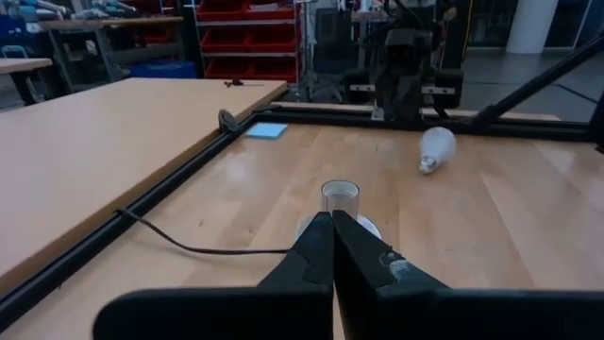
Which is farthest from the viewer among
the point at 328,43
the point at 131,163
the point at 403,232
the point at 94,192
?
the point at 328,43

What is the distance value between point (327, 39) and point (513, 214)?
3.196m

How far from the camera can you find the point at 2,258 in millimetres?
314

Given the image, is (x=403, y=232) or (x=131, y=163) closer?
(x=403, y=232)

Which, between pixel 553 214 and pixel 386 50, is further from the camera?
pixel 386 50

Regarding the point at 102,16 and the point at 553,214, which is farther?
the point at 102,16

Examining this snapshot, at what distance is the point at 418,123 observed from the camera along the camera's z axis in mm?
648

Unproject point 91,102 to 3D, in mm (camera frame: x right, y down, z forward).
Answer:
(-635, -210, 899)

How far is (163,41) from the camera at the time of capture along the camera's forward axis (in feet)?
11.827

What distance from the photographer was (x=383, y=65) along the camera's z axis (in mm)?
489

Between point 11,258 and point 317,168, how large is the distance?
0.395 m

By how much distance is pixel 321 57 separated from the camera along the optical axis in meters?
3.305

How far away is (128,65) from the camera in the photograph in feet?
10.490

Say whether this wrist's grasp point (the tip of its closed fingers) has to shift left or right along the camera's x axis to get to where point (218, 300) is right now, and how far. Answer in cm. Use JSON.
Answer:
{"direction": "left", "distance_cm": 2.0}

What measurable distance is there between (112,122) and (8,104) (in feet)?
11.877

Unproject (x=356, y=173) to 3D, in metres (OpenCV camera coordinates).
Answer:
(0.083, 0.001, 0.495)

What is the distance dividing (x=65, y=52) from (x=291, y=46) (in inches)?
91.55

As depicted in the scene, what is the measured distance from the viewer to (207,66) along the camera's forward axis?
11.352 ft

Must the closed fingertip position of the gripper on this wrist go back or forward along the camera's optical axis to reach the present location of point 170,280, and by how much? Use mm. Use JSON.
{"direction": "forward", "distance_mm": 190}

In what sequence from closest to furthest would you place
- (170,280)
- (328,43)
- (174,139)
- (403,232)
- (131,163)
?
(170,280) < (403,232) < (131,163) < (174,139) < (328,43)

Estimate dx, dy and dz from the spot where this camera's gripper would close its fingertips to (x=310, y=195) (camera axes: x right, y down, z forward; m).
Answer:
(-0.002, 0.013, 0.335)

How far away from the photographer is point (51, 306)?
27.2 cm

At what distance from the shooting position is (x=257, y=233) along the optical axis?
1.202ft

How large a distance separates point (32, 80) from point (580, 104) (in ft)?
18.537

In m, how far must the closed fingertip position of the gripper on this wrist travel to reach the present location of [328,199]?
0.192

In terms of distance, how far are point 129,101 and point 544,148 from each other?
1.038 metres

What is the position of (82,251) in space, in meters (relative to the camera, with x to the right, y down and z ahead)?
(-0.236, 0.084, 0.321)
